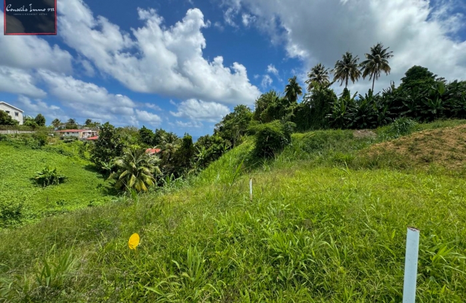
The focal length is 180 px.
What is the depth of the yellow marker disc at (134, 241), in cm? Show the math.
Opposite edges: (134, 233), (134, 249)
Real size ≈ 16.9 cm
Size in pixels = 249 - 233 = 16 px
Distance from the camera = focal length · real size / size in pixels = 180 · 16.9 / 16 = 190.1 cm
